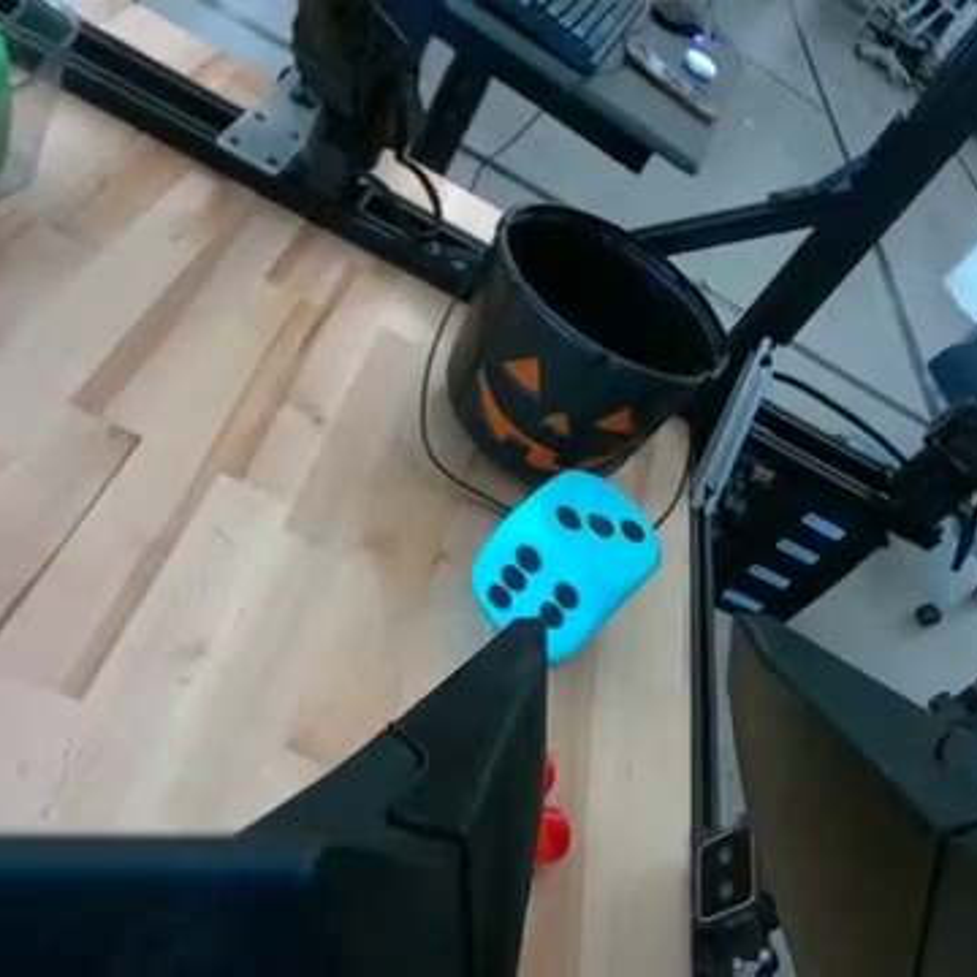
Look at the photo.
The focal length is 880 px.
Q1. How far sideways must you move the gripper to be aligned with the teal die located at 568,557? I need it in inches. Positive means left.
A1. 0.4

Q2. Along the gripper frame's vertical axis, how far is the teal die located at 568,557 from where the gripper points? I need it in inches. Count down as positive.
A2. 5.5

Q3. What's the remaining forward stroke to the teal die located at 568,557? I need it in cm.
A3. 34.3

